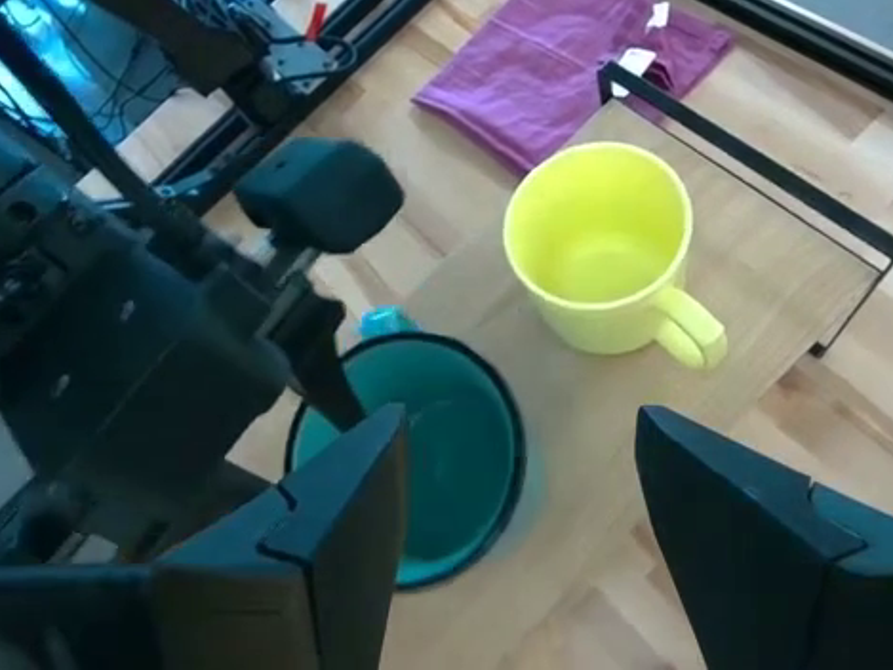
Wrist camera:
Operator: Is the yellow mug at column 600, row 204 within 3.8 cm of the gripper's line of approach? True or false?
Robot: False.
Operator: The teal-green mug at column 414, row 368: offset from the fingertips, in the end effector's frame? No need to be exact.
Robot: 4 cm left, 6 cm down, 17 cm forward.
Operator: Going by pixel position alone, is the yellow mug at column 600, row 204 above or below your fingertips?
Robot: Above.
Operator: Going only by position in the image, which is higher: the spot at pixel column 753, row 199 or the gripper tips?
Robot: The spot at pixel column 753, row 199.
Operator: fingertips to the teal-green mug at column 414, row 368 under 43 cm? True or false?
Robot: True.
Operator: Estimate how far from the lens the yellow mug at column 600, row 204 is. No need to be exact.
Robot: 32 cm.
